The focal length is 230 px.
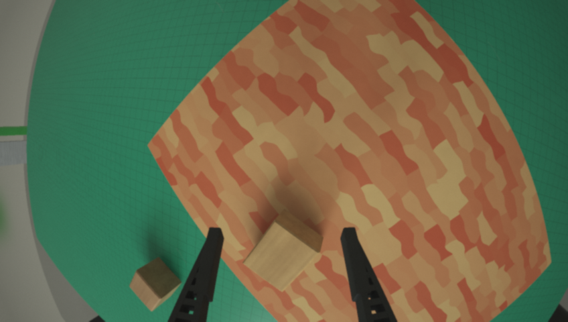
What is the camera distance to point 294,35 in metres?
0.148

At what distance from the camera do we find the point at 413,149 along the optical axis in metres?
0.135

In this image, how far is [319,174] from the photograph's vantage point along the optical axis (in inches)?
5.98

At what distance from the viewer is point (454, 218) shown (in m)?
0.129

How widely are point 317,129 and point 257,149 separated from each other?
4.4 cm

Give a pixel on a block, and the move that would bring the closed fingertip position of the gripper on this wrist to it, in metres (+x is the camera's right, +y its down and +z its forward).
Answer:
(284,251), offset (0.001, 0.019, 0.024)

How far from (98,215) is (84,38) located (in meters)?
0.271

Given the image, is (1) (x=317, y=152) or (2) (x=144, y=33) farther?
(2) (x=144, y=33)

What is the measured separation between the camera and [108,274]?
23.9 centimetres

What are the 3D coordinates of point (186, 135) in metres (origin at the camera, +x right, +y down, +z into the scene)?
(-0.080, -0.021, 0.176)

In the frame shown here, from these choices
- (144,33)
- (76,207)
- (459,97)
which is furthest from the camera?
(76,207)

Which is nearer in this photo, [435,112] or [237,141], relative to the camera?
[435,112]

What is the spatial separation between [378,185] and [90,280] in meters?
0.473

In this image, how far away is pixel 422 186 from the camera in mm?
135

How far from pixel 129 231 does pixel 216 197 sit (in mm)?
136

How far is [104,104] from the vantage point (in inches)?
8.14

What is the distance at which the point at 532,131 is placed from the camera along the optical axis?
10.4cm

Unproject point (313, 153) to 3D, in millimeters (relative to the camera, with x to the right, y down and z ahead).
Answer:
(20, -5, 152)
